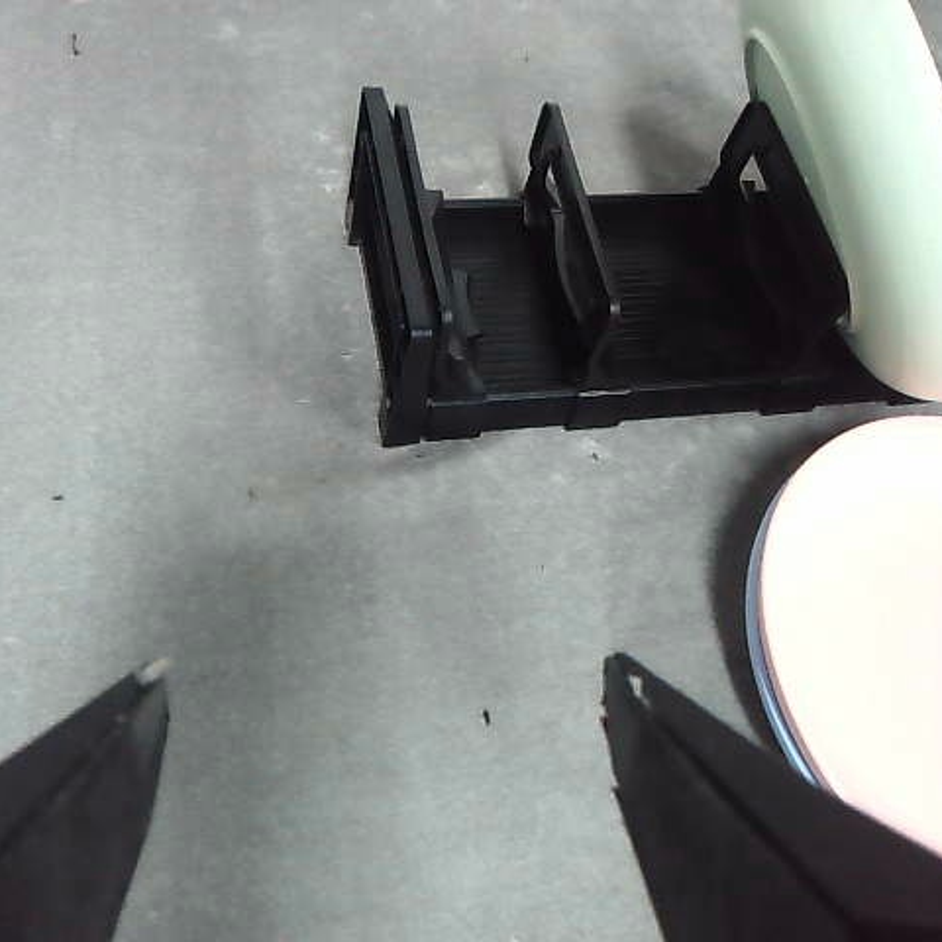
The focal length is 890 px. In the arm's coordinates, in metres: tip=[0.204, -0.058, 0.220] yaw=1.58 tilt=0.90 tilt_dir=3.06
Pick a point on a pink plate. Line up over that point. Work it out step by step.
Pink plate: pixel (905, 611)
Where the gripper would land: (325, 872)
Error right in the image ≈ 0.227 m
Error up in the image ≈ 0.098 m
Image right, in the arm's axes = (cos(yaw), sin(yaw)) = (cos(1.58), sin(1.58)) = (-0.009, 1.000)
Image up, in the arm's axes = (-sin(yaw), cos(yaw)) = (-1.000, -0.009)
Move = error right × image right + error up × image up = 0.227 × (-0.009, 1.000) + 0.098 × (-1.000, -0.009) = (-0.100, 0.226) m
New position = tip + move = (0.204, -0.058) + (-0.100, 0.226) = (0.104, 0.168) m
Distance to move = √((-0.100)² + 0.226²) = 0.247 m
Lined up already (within 0.02 m)? 0.247 ≥ 0.02, so no
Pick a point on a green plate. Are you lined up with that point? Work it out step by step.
Green plate: pixel (884, 197)
Where the gripper would land: (325, 872)
Error right in the image ≈ 0.158 m
Error up in the image ≈ 0.176 m
Image right, in the arm's axes = (cos(yaw), sin(yaw)) = (cos(1.58), sin(1.58)) = (-0.009, 1.000)
Image up, in the arm's axes = (-sin(yaw), cos(yaw)) = (-1.000, -0.009)
Move = error right × image right + error up × image up = 0.158 × (-0.009, 1.000) + 0.176 × (-1.000, -0.009) = (-0.177, 0.156) m
New position = tip + move = (0.204, -0.058) + (-0.177, 0.156) = (0.027, 0.098) m
Distance to move = √((-0.177)² + 0.156²) = 0.236 m
Lined up (within 0.02 m)? 0.236 ≥ 0.02, so no
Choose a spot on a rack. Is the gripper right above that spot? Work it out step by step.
Rack: pixel (530, 295)
Where the gripper would land: (325, 872)
Error right in the image ≈ 0.084 m
Error up in the image ≈ 0.240 m
Image right, in the arm's axes = (cos(yaw), sin(yaw)) = (cos(1.58), sin(1.58)) = (-0.009, 1.000)
Image up, in the arm's axes = (-sin(yaw), cos(yaw)) = (-1.000, -0.009)
Move = error right × image right + error up × image up = 0.084 × (-0.009, 1.000) + 0.240 × (-1.000, -0.009) = (-0.241, 0.082) m
New position = tip + move = (0.204, -0.058) + (-0.241, 0.082) = (-0.037, 0.024) m
Distance to move = √((-0.241)² + 0.082²) = 0.255 m
Lined up (within 0.02 m)? 0.255 ≥ 0.02, so no
